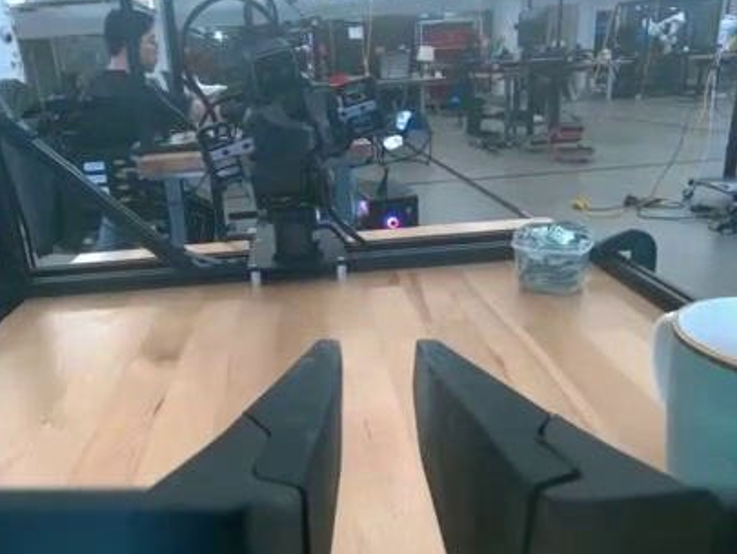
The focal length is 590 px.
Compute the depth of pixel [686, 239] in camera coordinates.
342.3 centimeters

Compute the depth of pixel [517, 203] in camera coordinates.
412.1 centimeters

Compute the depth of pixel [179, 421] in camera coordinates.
45.1 centimeters

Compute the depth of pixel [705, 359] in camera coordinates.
28.5 centimeters

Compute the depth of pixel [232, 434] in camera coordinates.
6.8 centimeters

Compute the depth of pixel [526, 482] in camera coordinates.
6.5 centimeters

